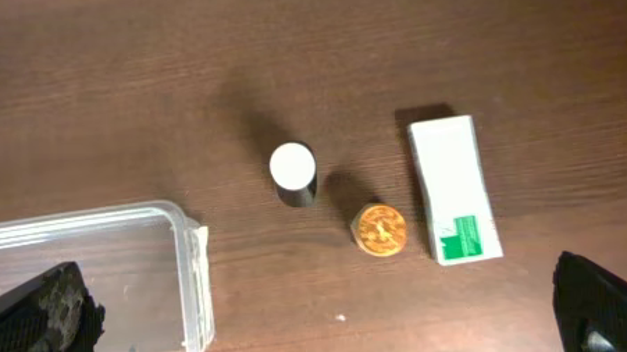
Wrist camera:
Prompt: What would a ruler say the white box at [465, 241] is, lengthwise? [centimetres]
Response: Best guess, 12.2 centimetres.

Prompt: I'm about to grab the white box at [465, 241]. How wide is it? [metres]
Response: Just about 0.051 metres.

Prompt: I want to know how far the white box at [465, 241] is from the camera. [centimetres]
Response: It's roughly 37.4 centimetres from the lens.

